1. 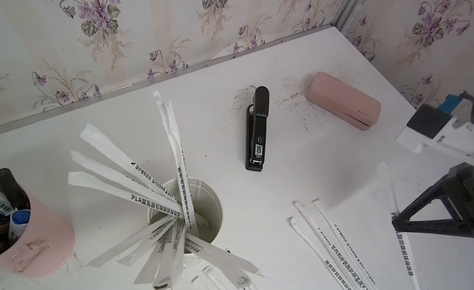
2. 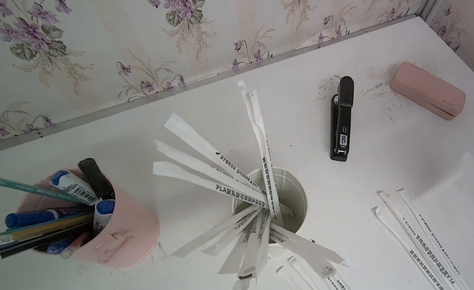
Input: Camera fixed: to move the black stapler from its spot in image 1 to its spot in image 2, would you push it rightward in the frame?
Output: Yes.
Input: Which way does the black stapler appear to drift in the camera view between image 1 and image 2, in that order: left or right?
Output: Right.
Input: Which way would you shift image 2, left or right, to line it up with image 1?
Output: Left.
